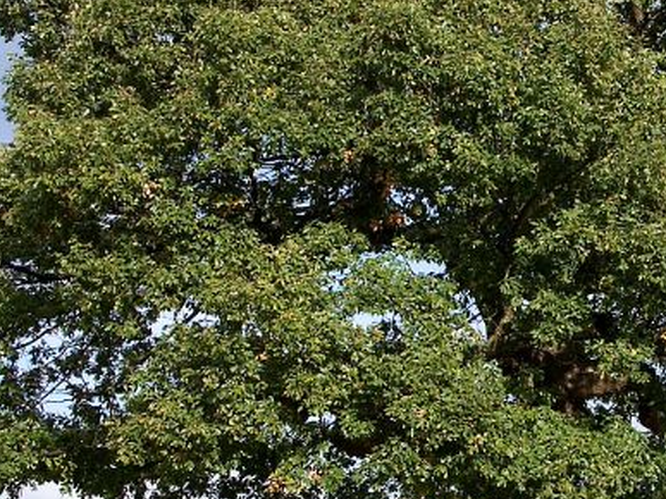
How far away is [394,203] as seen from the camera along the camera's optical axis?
2267 cm

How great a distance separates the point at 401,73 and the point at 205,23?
330cm

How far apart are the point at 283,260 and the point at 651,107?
237 inches

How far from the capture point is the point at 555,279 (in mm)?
19825

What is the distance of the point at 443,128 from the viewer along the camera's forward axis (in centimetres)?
1988

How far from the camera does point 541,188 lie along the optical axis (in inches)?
803

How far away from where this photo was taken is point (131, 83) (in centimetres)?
2315

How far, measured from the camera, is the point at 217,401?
1966 centimetres

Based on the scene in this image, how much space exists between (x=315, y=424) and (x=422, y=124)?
15.6ft

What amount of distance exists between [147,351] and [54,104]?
4.61m

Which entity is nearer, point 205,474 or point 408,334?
point 408,334

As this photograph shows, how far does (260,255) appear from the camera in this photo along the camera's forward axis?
1997 cm

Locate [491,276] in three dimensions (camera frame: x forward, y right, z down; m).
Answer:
(21.03, 2.47, 0.42)

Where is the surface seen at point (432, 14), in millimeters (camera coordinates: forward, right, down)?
(20541, 1516, -3594)

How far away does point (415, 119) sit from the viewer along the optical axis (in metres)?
20.0

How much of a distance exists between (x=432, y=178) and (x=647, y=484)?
6.03m

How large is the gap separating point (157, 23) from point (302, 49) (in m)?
3.31

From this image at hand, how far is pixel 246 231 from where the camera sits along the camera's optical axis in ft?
68.0

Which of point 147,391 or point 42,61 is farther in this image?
point 42,61

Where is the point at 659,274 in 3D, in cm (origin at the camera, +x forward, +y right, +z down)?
(1860, 460, 36)
